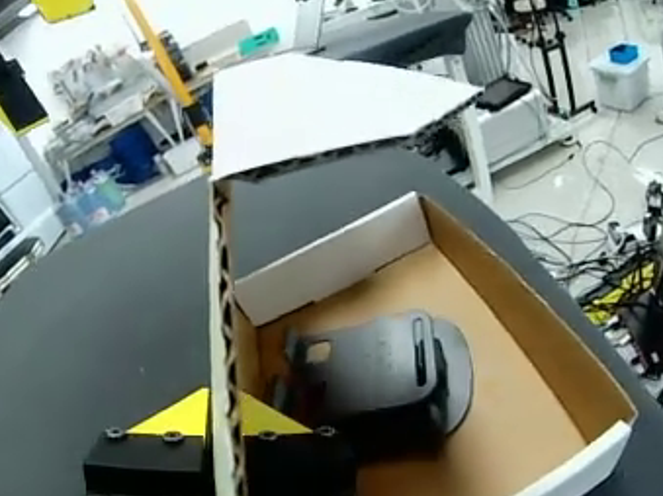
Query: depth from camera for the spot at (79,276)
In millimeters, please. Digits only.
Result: 480
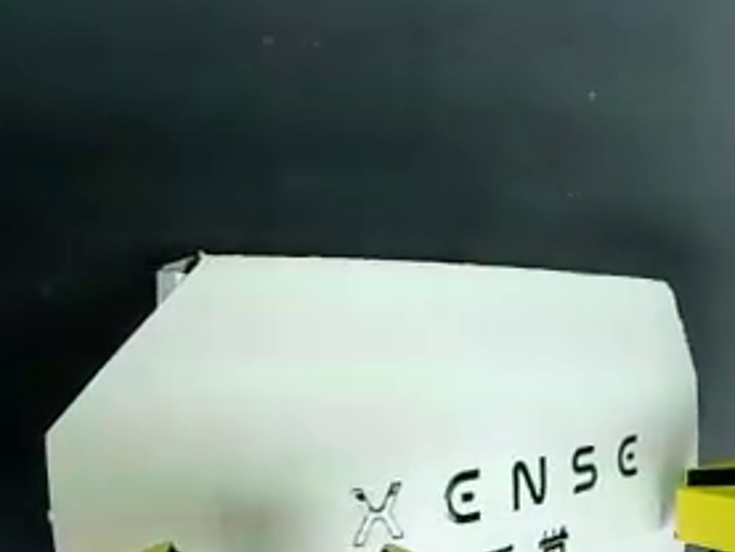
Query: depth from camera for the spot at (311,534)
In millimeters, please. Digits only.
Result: 129
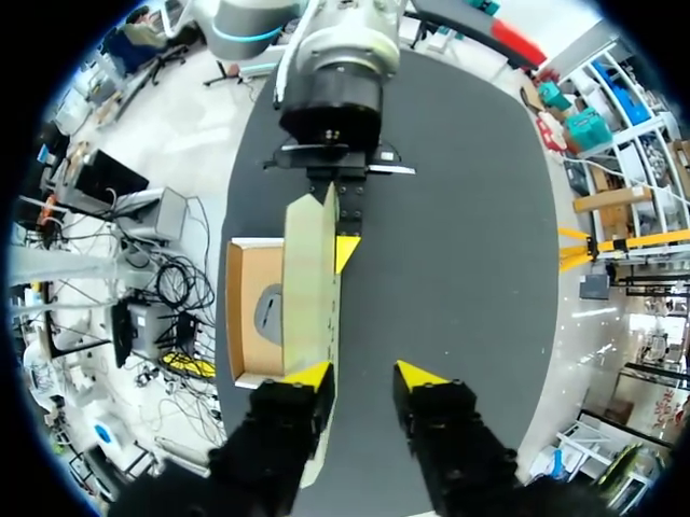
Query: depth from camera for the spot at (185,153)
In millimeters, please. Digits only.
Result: 949
